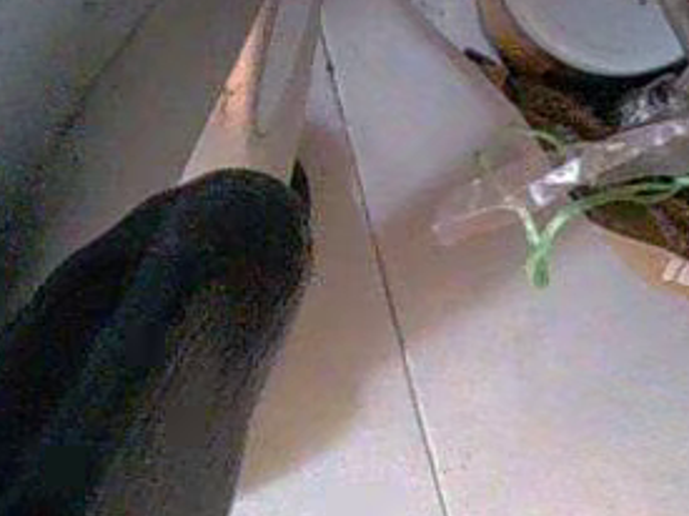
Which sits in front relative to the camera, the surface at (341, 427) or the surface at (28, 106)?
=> The surface at (28, 106).
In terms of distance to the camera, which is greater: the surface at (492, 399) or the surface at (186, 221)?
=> It's the surface at (492, 399).
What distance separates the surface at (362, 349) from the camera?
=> The camera is 53.2cm from the surface at (362, 349).
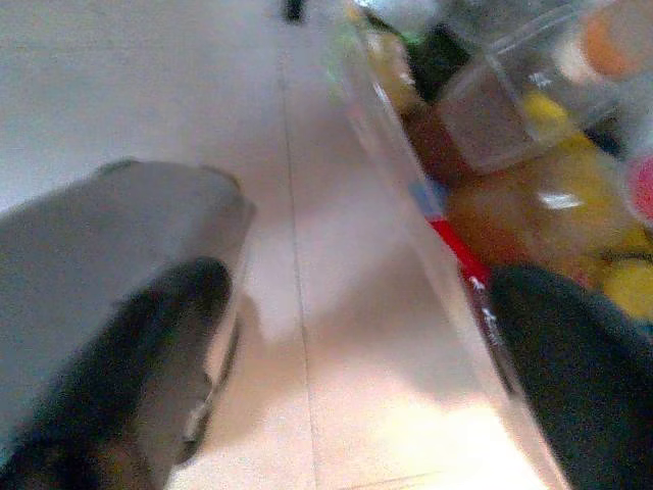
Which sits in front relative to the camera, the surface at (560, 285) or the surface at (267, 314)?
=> The surface at (560, 285).
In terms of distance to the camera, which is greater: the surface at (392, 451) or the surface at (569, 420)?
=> It's the surface at (392, 451).
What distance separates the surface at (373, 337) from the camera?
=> The camera is 50.9cm from the surface at (373, 337).
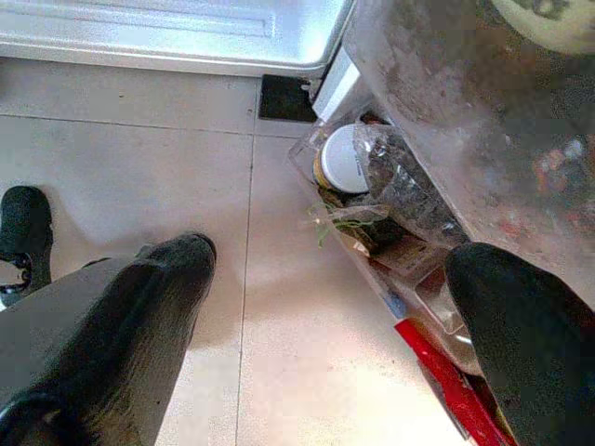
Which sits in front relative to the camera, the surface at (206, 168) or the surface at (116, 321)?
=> The surface at (116, 321).
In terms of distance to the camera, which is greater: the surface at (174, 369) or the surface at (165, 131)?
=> It's the surface at (165, 131).
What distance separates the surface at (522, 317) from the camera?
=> The camera is 7.2cm from the surface at (522, 317).
